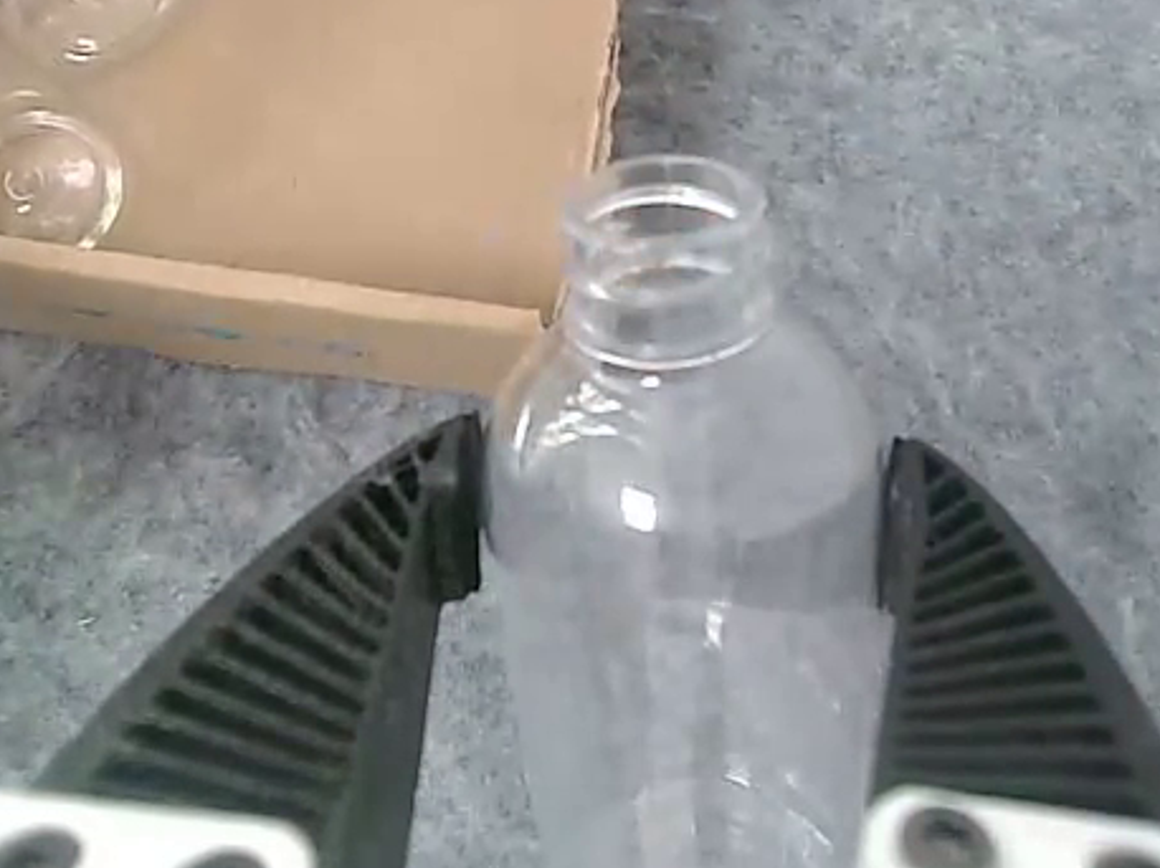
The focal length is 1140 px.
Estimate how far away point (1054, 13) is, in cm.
30.0
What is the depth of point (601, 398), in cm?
12.7
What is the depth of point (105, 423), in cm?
24.5
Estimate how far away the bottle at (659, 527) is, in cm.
12.9
